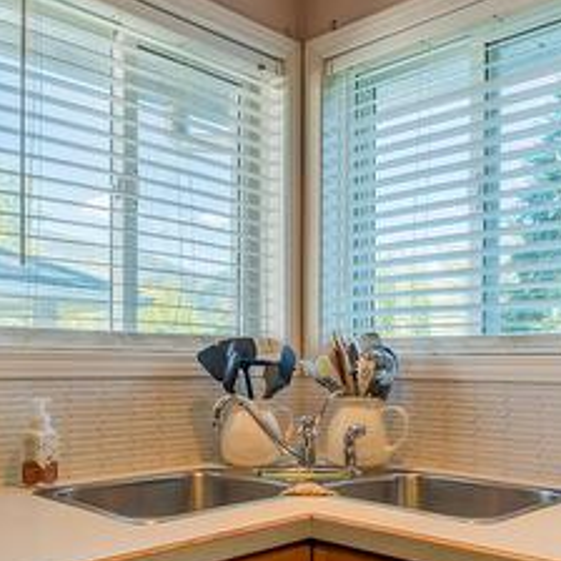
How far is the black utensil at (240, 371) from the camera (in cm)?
183.3
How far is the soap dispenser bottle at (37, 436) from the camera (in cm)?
153.8
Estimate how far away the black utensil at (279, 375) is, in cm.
189.4
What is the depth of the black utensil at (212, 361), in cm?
185.2
